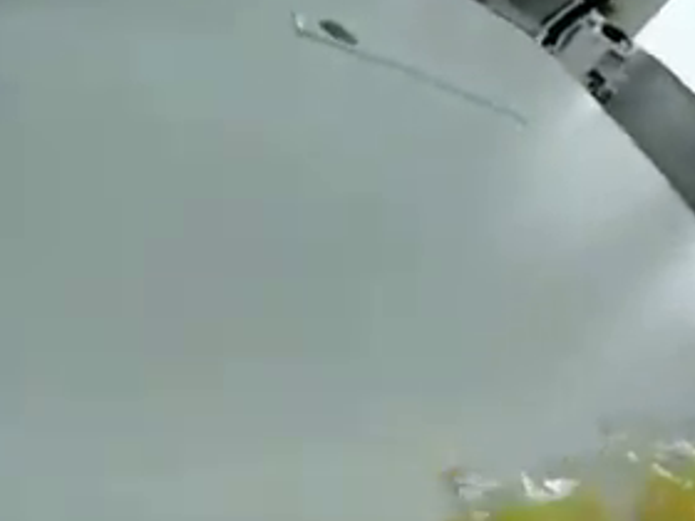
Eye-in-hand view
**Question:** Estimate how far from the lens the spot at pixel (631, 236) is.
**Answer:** 488 mm

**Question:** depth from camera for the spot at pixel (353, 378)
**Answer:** 204 mm

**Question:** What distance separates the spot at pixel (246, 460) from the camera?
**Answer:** 160 mm

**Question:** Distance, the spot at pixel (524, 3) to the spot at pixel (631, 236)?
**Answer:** 2701 mm

